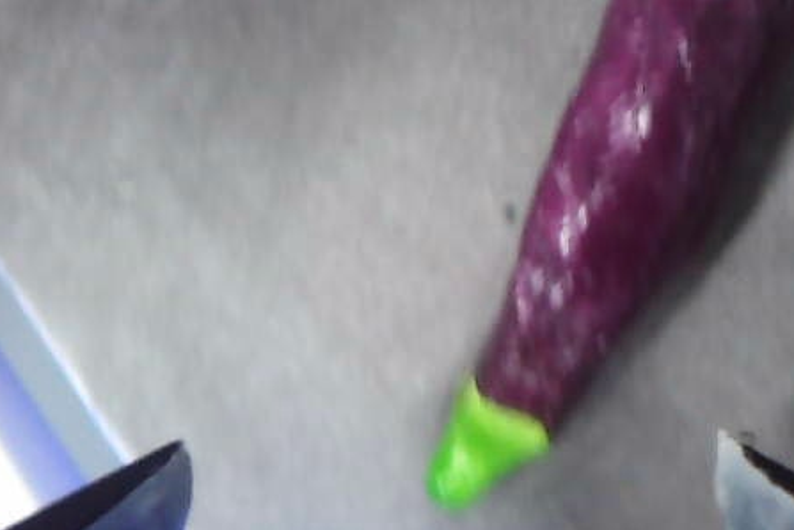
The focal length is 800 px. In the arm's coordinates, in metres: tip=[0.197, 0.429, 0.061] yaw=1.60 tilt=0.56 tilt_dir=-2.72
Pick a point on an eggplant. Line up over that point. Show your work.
Eggplant: pixel (663, 132)
Going straight down, the gripper lands at: (492, 454)
Gap right in the image ≈ 0.034 m
Gap up in the image ≈ 0.059 m
Image right, in the arm's axes = (cos(yaw), sin(yaw)) = (cos(1.60), sin(1.60)) = (-0.029, 1.000)
Image up, in the arm's axes = (-sin(yaw), cos(yaw)) = (-1.000, -0.029)
Move = gap right × image right + gap up × image up = 0.034 × (-0.029, 1.000) + 0.059 × (-1.000, -0.029) = (-0.060, 0.032) m
New position = tip + move = (0.197, 0.429) + (-0.060, 0.032) = (0.137, 0.461) m
Distance to move = √((-0.060)² + 0.032²) = 0.068 m
Lined up to begin with (within 0.02 m)? 0.068 ≥ 0.02, so no
